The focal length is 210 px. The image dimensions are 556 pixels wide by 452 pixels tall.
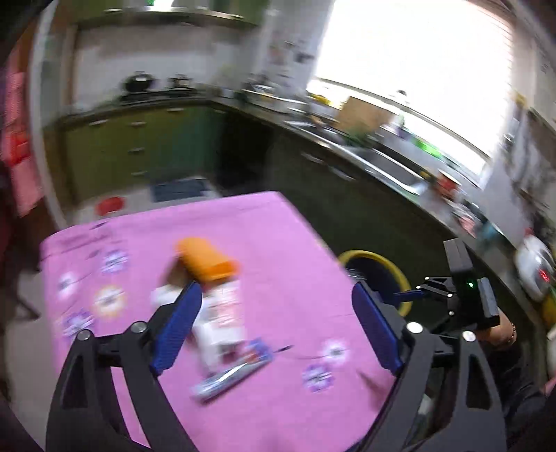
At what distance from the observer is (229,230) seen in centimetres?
46.6

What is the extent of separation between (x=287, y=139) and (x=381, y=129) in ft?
2.122

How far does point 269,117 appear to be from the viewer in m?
1.196

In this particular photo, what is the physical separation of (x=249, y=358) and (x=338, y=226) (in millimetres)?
833

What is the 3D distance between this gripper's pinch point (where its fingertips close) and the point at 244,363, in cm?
18.5

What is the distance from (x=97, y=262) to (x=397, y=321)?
18.42 inches

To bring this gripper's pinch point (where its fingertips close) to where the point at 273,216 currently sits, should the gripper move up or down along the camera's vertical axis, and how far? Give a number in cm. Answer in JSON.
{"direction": "up", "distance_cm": 6.4}

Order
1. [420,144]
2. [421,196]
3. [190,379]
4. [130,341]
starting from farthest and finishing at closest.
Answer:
[420,144]
[421,196]
[190,379]
[130,341]

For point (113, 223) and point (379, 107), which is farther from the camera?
point (379, 107)

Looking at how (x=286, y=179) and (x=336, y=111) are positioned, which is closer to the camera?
(x=286, y=179)

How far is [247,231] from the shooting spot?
47.6cm

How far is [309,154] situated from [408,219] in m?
0.547

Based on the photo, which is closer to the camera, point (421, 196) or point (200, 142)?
point (421, 196)

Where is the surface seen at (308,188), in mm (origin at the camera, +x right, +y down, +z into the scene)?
(162, -201, 1065)

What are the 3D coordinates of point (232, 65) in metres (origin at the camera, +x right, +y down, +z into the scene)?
(-0.480, -1.805, 1.847)

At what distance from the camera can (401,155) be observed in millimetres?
1112

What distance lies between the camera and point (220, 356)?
240 millimetres

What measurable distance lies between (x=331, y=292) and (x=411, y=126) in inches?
48.47

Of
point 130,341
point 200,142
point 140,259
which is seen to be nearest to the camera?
point 130,341

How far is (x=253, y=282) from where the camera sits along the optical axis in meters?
0.379

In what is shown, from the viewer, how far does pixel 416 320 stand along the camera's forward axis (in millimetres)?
760

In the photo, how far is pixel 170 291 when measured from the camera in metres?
0.272

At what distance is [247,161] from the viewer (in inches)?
54.72

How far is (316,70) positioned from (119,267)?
177.5 cm

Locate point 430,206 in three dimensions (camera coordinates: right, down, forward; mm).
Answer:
(613, -88, 687)

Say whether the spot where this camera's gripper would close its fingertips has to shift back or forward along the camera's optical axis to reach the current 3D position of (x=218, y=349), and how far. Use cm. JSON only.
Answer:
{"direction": "forward", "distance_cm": 9.9}

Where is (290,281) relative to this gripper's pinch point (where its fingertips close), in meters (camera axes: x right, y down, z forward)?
(0.027, 0.067, 0.265)
